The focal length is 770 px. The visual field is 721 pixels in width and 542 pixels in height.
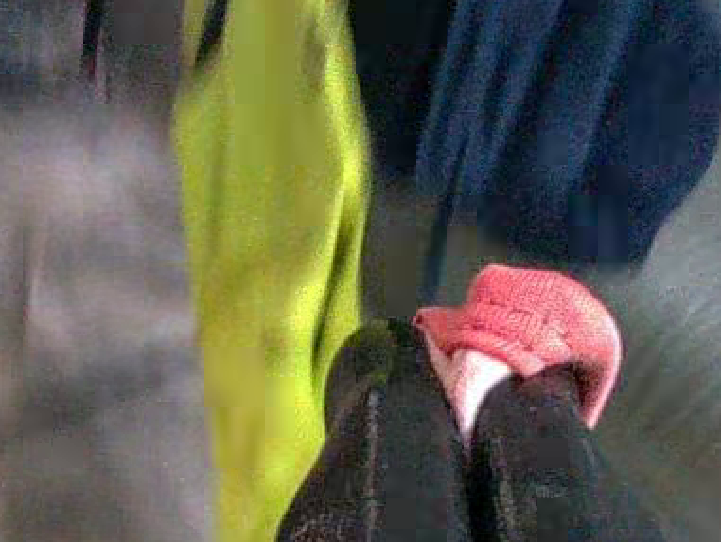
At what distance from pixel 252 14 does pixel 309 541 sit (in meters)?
0.272

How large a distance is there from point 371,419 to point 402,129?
383mm

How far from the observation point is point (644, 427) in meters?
0.628

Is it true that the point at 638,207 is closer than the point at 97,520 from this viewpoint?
Yes

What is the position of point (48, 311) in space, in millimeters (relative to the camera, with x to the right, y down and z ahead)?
(-413, 55, 1018)

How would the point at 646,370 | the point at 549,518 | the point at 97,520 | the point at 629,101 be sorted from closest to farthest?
the point at 549,518 < the point at 629,101 < the point at 646,370 < the point at 97,520

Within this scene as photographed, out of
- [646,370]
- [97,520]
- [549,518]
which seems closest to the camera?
[549,518]

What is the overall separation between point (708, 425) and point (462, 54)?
0.375 m

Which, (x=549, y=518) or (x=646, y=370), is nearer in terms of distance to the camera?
(x=549, y=518)

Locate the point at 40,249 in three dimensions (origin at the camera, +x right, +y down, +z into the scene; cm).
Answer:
(-45.6, -3.0, 110.3)

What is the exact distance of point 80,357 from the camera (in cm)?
97.1

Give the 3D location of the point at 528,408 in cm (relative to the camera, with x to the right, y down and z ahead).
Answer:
(1.6, 1.3, 7.1)

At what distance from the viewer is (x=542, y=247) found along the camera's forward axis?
1.743 ft

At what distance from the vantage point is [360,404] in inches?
2.80

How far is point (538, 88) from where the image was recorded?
17.56 inches

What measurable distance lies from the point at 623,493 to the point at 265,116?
0.837 ft

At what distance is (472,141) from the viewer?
0.449m

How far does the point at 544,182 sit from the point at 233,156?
0.724 ft

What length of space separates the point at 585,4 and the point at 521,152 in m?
0.089

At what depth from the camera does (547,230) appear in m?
0.514

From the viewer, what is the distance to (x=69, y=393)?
929mm

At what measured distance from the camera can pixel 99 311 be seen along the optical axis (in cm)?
103.2

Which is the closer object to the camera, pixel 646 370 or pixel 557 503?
pixel 557 503
